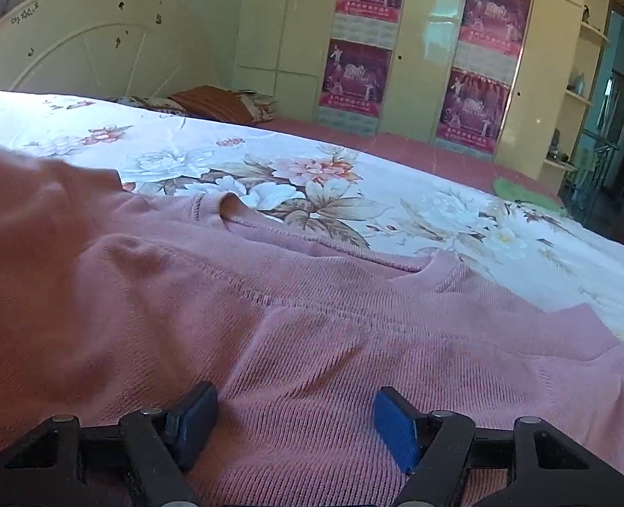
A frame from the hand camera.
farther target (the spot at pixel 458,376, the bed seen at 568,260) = bed seen at 568,260
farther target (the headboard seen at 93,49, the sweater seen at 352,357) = headboard
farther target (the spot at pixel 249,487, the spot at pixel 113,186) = spot at pixel 113,186
